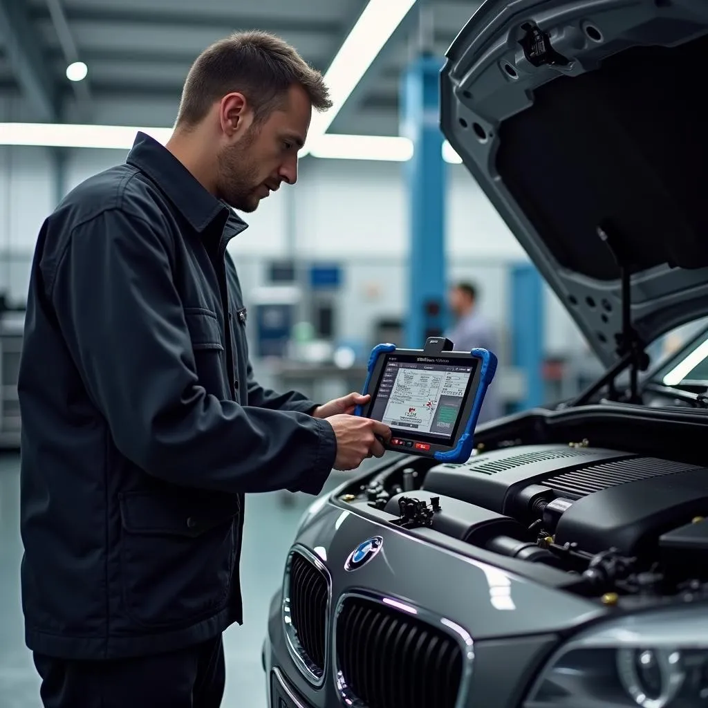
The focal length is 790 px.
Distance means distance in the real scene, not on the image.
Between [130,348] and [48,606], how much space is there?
45 centimetres

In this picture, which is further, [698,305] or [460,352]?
[698,305]

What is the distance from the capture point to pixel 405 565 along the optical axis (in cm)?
124

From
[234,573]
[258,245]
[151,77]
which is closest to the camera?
[234,573]

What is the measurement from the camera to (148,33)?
8047 mm

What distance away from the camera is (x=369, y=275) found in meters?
11.9

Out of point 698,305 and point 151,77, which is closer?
point 698,305

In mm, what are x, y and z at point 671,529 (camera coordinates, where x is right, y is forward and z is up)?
(492, 1219, -272)

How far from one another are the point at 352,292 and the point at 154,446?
1079 centimetres

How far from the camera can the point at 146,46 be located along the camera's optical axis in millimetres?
8508

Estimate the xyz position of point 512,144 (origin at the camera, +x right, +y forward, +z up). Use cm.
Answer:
(40, 199, 53)

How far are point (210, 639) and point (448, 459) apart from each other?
525mm

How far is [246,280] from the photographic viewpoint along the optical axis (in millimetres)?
11367

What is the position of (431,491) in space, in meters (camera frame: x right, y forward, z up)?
(0.17, 1.68, -0.29)

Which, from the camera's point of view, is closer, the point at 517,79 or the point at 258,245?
the point at 517,79

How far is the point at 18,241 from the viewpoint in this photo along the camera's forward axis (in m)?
10.9

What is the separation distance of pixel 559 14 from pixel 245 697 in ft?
7.05

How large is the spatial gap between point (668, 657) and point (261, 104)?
106 cm

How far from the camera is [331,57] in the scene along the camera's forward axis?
8.59m

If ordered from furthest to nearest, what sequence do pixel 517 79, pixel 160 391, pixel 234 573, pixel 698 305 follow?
pixel 698 305, pixel 517 79, pixel 234 573, pixel 160 391

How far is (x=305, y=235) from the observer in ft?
39.1

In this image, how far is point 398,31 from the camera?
18.6 ft

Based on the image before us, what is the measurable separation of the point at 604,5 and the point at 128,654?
135 cm
